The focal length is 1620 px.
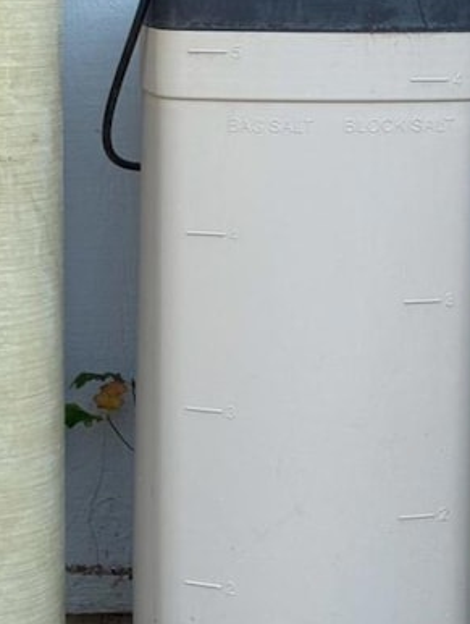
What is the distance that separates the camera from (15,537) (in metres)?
2.36

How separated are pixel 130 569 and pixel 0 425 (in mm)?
718

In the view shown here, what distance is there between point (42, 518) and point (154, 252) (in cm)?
43

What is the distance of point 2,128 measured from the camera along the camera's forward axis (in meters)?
2.22

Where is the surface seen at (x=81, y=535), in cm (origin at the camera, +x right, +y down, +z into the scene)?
(-28, 40, 294)

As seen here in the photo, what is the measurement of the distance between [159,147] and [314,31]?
0.27 meters

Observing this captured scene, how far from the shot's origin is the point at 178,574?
236cm

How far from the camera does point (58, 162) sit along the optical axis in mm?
2334

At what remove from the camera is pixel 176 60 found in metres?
2.20

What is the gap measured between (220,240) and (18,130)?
0.32 meters

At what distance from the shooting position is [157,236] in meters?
2.29

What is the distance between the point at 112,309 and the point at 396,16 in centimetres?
91

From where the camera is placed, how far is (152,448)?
2.36 meters

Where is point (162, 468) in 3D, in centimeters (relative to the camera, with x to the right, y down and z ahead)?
(-10, 22, 234)

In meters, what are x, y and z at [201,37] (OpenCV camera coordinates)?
(-0.05, -0.37, 2.18)

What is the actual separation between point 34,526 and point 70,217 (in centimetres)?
65

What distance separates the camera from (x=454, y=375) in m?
2.29

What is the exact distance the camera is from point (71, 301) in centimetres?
286
